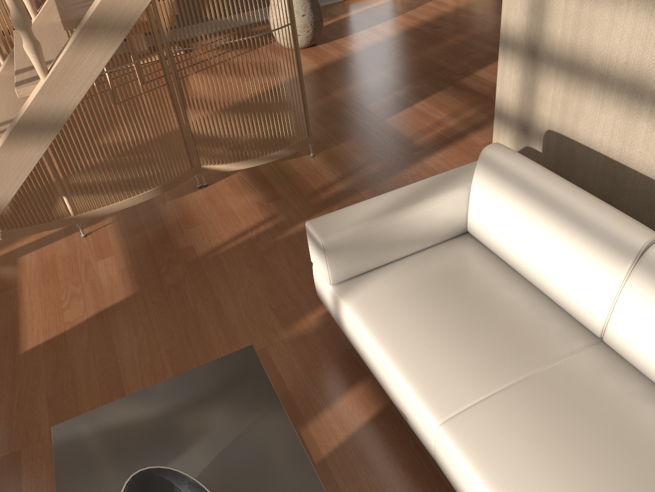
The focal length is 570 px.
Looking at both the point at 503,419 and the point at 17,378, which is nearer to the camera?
the point at 503,419

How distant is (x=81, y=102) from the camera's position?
9.53ft

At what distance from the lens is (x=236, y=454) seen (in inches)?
66.5

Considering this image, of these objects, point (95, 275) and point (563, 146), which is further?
point (95, 275)

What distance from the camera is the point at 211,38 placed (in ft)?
20.2

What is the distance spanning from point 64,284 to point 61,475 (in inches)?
57.4

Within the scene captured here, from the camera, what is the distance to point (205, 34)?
20.7 feet

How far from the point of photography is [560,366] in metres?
1.69

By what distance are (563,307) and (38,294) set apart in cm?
249

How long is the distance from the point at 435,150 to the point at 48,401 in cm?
257

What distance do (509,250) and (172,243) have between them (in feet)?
6.13

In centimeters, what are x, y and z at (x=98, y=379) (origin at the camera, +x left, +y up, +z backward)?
(97, -56, -240)

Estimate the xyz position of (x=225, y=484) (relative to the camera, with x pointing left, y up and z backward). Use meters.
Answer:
(0.29, -0.68, -1.62)

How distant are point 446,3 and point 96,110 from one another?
14.9 ft

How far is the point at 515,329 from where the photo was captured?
182 centimetres

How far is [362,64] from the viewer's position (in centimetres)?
501

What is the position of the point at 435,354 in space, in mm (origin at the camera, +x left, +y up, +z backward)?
(-339, -341, -1785)

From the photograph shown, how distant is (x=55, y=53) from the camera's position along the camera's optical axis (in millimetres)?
2121

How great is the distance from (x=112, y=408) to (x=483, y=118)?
121 inches

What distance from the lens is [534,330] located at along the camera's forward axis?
1814mm

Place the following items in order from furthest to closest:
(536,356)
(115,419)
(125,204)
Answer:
(125,204) → (115,419) → (536,356)

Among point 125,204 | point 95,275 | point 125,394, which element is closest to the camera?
point 125,394
